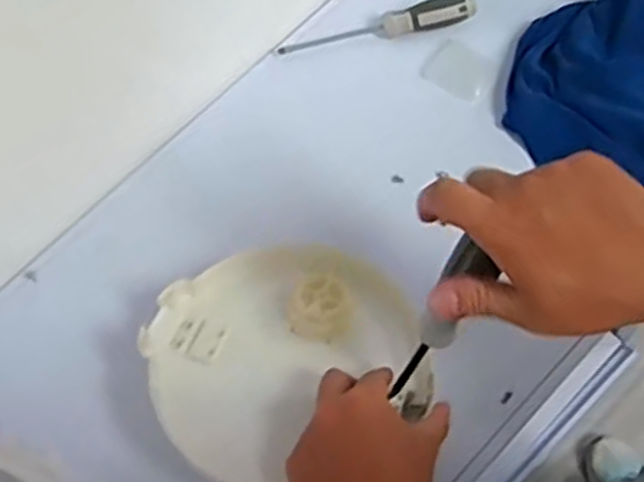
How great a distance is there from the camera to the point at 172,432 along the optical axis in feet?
1.971

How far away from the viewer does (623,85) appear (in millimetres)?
687

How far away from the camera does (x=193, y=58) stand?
2.718 ft

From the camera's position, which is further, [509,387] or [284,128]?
[284,128]

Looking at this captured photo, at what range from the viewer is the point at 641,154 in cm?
67.7

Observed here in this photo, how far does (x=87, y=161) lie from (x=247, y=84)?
0.165m

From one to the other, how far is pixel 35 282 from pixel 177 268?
124mm

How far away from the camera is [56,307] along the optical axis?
0.734 meters

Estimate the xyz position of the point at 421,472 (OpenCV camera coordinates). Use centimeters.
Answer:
(6.6, 15.4, 53.5)

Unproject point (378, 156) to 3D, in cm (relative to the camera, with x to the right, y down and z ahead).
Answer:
(5.2, -7.6, 73.9)

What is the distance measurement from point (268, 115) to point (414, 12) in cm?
16.7

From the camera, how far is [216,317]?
0.656 m

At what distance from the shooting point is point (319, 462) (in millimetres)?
535

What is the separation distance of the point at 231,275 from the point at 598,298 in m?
0.340

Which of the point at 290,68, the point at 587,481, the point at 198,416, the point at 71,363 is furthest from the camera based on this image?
the point at 587,481

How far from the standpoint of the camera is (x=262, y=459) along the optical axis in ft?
1.920

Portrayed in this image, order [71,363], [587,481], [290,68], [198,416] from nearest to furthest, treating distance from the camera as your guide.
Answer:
[198,416], [71,363], [290,68], [587,481]

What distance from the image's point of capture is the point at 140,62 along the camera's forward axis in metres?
0.807

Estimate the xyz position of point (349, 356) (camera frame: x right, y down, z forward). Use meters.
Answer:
(0.022, 0.091, 0.647)

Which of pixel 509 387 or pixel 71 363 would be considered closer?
pixel 509 387

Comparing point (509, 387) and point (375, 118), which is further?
point (375, 118)

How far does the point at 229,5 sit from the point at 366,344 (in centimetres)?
38.3

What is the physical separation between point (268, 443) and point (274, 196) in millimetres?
237
